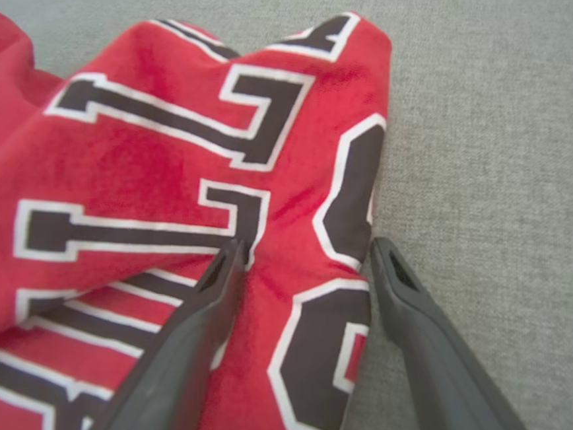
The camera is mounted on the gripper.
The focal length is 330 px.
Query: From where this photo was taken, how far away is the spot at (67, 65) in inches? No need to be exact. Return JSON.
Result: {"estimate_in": 8}
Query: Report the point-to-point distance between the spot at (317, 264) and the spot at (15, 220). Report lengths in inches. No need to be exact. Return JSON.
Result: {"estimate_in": 3}
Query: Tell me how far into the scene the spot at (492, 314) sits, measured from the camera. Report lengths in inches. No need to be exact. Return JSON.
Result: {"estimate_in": 3}
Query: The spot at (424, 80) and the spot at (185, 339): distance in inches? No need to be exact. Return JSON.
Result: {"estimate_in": 5}
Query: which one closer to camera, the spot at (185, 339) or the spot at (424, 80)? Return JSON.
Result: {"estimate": "spot at (185, 339)"}
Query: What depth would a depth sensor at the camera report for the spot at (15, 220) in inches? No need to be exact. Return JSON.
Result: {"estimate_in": 3}
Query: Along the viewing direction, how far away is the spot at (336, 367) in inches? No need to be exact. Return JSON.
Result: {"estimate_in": 3}
